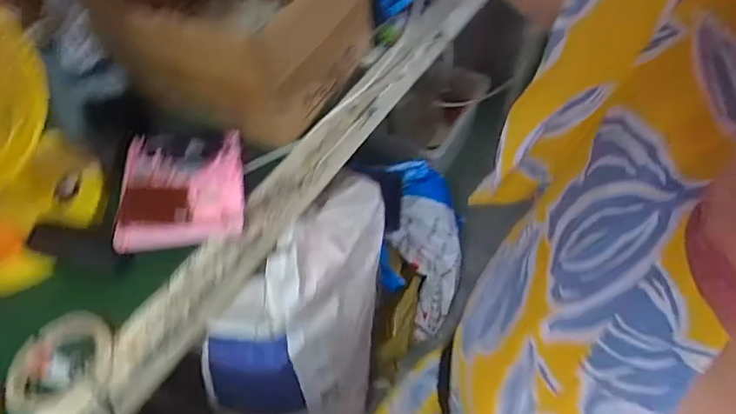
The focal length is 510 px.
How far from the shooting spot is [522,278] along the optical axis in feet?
0.888

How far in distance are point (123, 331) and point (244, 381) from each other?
0.186m

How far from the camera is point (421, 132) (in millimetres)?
1373

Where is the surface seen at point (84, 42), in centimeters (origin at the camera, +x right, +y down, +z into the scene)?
(-42.4, -24.7, 75.7)

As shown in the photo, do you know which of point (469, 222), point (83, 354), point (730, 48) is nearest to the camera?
point (730, 48)

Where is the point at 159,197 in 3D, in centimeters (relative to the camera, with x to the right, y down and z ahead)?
(-24.4, -1.1, 59.2)

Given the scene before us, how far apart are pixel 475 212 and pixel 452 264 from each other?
23.1 cm

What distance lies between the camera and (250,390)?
0.676 m

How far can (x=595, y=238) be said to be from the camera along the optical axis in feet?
0.766

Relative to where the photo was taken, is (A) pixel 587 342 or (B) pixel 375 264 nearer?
(A) pixel 587 342

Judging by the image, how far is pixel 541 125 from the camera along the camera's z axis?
0.252 m

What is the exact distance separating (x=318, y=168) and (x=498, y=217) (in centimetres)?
82.4

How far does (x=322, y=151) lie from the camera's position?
650 mm

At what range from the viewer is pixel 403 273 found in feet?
3.818

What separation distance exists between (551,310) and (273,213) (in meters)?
0.407

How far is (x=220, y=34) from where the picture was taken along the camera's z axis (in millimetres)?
534

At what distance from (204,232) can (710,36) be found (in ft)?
1.599

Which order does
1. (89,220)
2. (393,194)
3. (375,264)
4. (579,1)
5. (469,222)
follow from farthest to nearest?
(469,222) → (393,194) → (375,264) → (89,220) → (579,1)

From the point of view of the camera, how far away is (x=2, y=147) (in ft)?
1.759

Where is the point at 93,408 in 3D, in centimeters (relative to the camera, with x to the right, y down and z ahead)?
(-25.2, 18.5, 46.5)

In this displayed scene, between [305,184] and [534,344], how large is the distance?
0.416 m

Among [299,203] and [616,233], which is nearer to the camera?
[616,233]

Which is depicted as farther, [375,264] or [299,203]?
[375,264]
